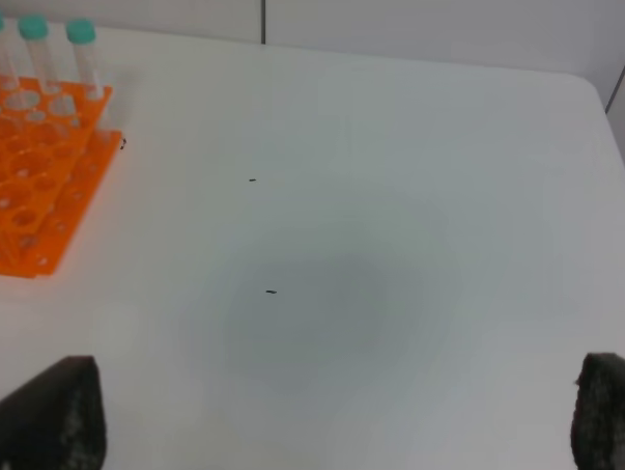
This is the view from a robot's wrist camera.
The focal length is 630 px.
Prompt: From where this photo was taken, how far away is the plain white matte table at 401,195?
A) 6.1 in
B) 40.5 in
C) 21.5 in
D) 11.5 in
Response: C) 21.5 in

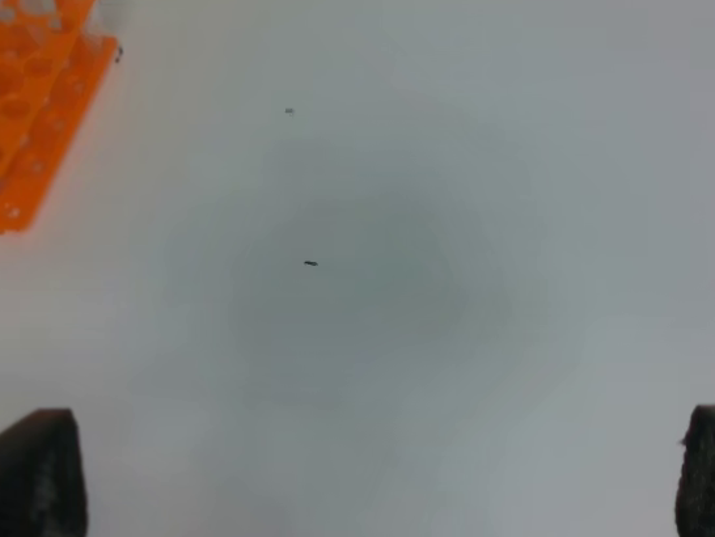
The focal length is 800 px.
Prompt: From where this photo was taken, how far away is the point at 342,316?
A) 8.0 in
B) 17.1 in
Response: B) 17.1 in

